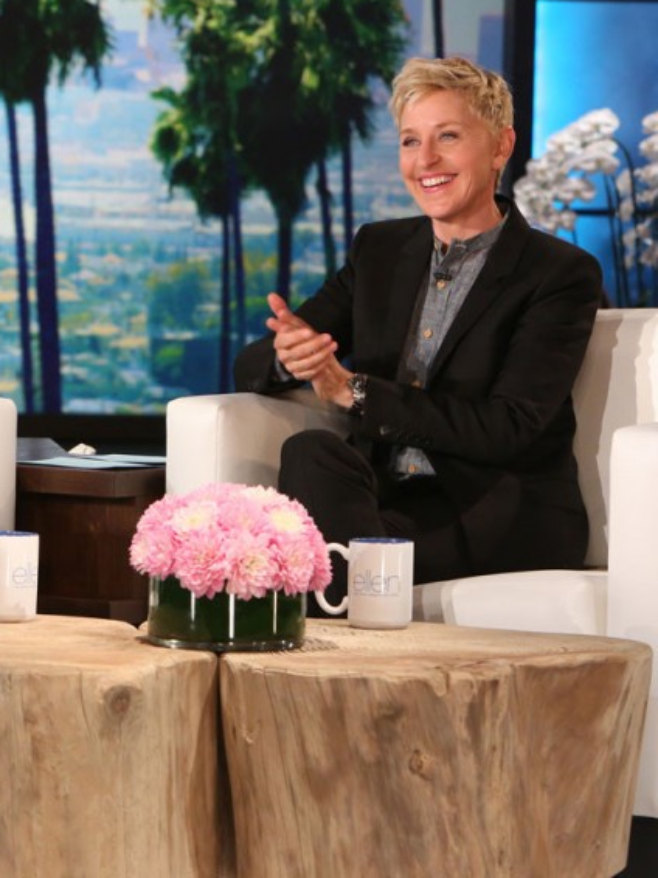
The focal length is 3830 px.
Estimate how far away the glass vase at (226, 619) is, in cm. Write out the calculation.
Endpoints: (148, 609), (304, 627)
Actual size ≈ 18.6 cm
Size in pixels = sqrt((304 - 148)^2 + (627 - 609)^2) = 157 px
Depth = focal length * actual size / size in pixels = 3830 * 18.6 / 157 = 453.7 cm
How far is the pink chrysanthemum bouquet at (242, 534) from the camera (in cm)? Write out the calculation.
Endpoints: (129, 548), (328, 548)
Actual size ≈ 23.6 cm
Size in pixels = 328 - 129 = 199 px
Depth = focal length * actual size / size in pixels = 3830 * 23.6 / 199 = 454.2 cm
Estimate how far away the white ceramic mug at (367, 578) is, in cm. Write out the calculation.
Endpoints: (313, 592), (413, 592)
Actual size ≈ 12.6 cm
Size in pixels = 413 - 313 = 100 px
Depth = focal length * actual size / size in pixels = 3830 * 12.6 / 100 = 482.6 cm
